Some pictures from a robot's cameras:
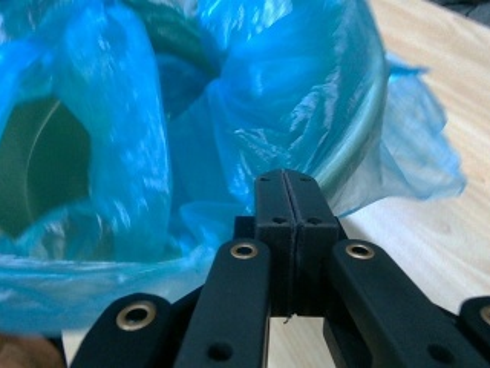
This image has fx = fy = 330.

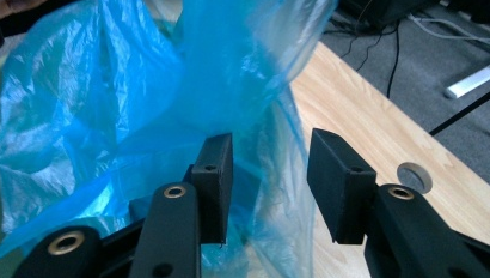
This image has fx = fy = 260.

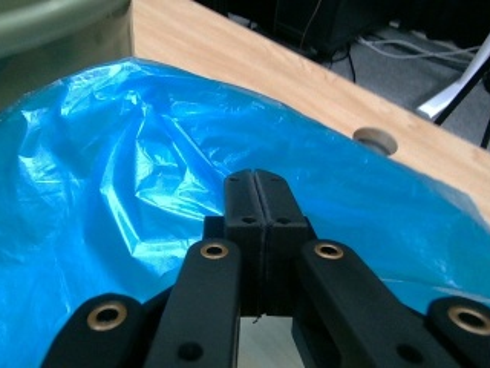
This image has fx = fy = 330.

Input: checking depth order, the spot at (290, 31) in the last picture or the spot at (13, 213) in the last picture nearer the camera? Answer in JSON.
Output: {"estimate": "spot at (13, 213) in the last picture"}
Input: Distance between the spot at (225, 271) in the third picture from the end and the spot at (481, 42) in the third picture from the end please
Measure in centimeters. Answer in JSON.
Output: {"estimate_cm": 49.0}
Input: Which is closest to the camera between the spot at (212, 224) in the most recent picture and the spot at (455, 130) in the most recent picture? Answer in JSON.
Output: {"estimate": "spot at (212, 224) in the most recent picture"}
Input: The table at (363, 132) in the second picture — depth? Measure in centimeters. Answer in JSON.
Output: {"estimate_cm": 41.0}
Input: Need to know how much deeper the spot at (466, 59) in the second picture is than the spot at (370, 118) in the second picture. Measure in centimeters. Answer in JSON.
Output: {"estimate_cm": 105.0}
